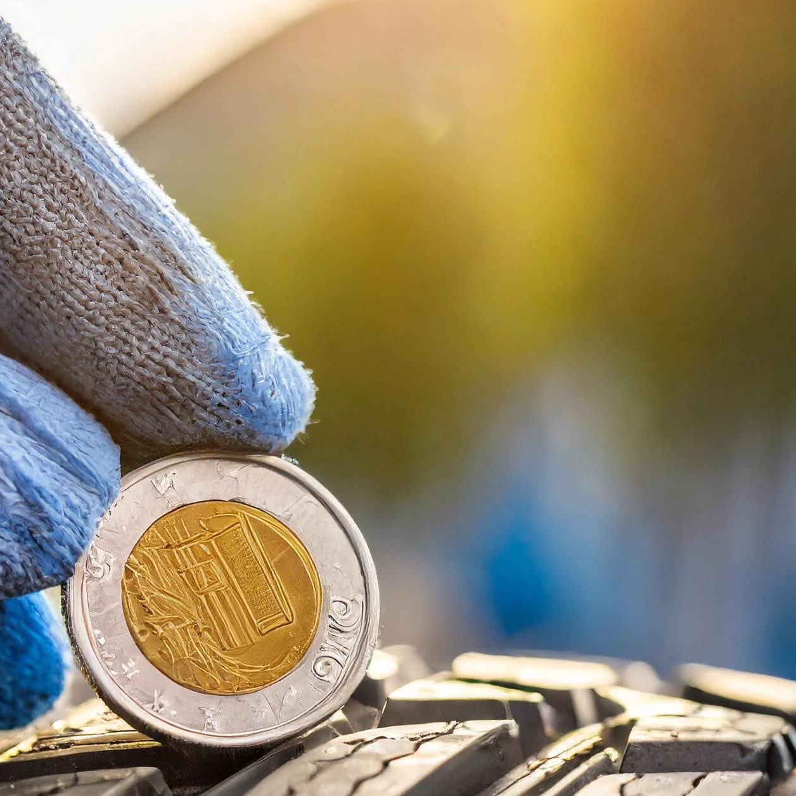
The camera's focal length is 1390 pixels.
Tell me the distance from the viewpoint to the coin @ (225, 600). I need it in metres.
The coin @ (225, 600) sits about 0.119 m away.
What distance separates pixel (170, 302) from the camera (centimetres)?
It's roughly 11.8 cm from the lens.
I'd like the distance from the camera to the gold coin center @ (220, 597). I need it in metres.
It's about 0.119 m away.
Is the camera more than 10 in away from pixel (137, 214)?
no
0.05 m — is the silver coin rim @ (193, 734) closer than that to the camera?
no
